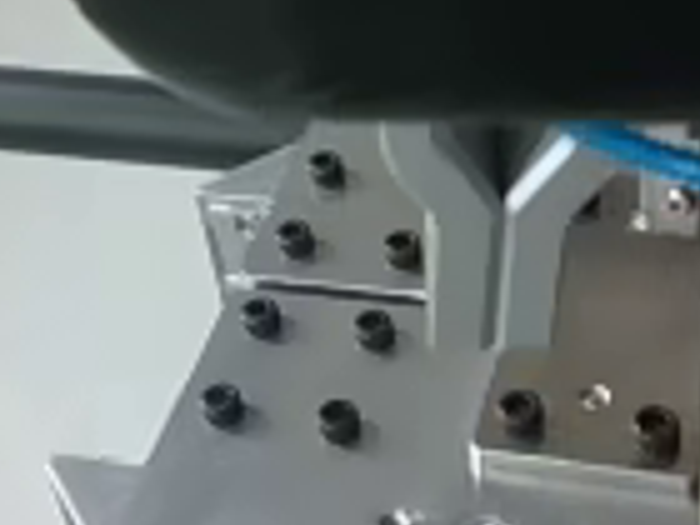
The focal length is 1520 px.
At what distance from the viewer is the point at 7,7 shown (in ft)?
5.930

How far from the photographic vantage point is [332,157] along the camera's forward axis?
0.426 m

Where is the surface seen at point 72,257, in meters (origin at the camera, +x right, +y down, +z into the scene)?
(-0.271, -0.005, 1.489)

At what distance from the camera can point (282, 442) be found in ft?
1.168

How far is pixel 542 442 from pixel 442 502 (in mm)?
26

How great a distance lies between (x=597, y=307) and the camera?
1.214ft

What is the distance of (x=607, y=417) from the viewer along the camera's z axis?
1.128 ft

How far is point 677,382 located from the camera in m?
0.350

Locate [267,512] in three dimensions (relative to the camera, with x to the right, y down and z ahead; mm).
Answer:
(-18, 56, 341)

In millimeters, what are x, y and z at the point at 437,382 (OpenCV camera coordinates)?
(21, 29, 364)

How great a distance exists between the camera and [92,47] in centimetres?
172.6

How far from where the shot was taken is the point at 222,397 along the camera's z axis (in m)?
0.366

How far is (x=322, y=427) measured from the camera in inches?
13.93
